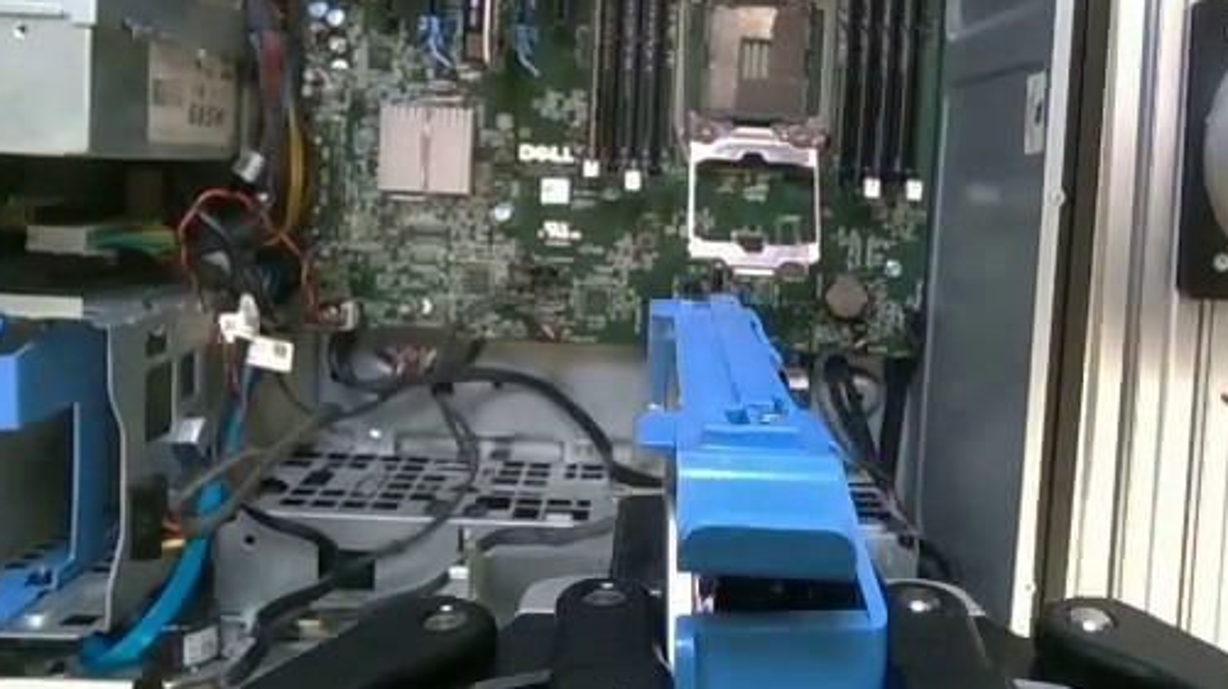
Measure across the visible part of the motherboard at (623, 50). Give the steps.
True size ≈ 31.4 cm
Edge pixels: (302, 50), (937, 50)
Apparent size = 937 − 302 = 635 px
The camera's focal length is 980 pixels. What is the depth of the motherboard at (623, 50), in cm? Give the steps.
Distance from the camera = focal length × true size ÷ apparent size = 980 × 31.4 ÷ 635 = 48.5 cm
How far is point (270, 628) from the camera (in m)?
0.38
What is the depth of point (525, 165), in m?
0.48
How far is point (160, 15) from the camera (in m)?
0.37
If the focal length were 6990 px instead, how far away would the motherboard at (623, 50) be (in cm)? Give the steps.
Distance from the camera = focal length × true size ÷ apparent size = 6990 × 31.4 ÷ 635 = 345.6 cm
